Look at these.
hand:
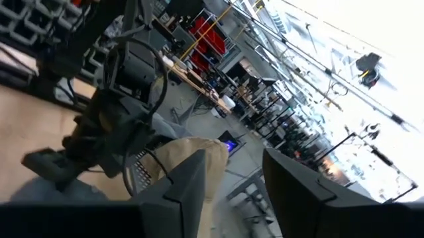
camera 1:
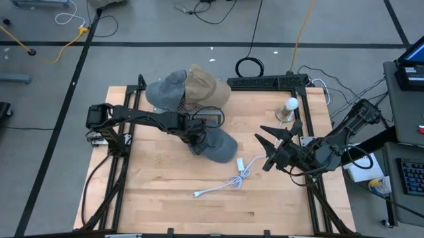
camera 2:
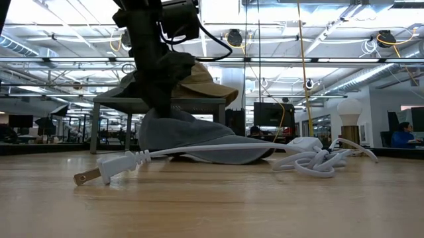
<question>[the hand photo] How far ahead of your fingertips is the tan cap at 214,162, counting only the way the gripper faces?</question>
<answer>Approx. 32.6 cm.</answer>
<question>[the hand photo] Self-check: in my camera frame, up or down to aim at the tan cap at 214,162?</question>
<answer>Down.</answer>
